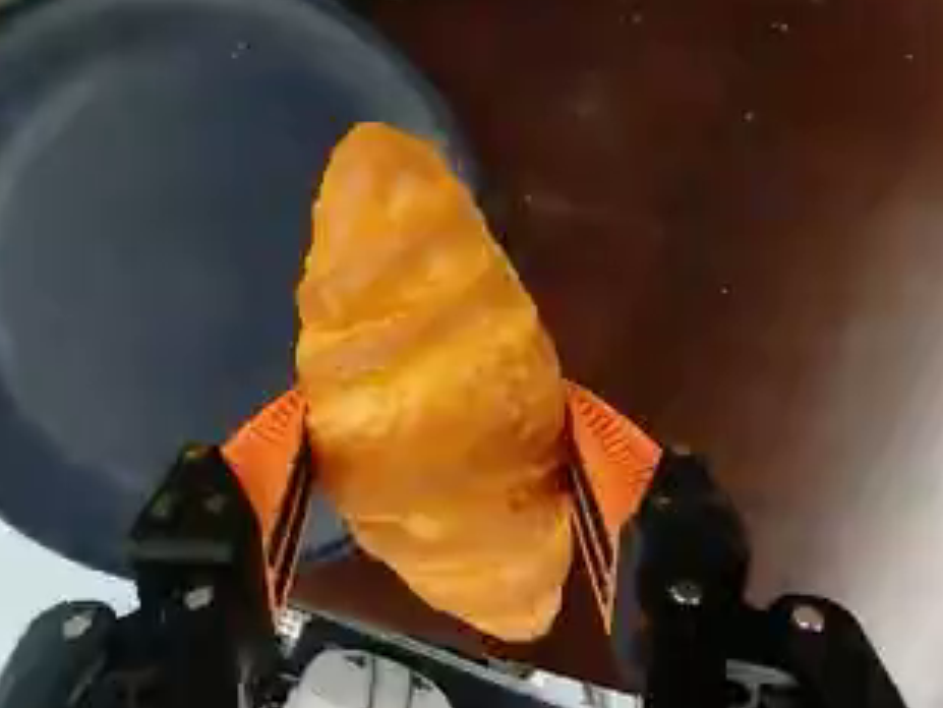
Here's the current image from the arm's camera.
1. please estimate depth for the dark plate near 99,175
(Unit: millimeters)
Roughly 295 mm
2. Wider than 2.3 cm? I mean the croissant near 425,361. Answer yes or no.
Yes
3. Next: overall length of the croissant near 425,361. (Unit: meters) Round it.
Roughly 0.13 m
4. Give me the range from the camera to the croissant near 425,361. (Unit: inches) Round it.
Roughly 6 in
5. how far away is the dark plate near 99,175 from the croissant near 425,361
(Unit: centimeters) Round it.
Roughly 20 cm
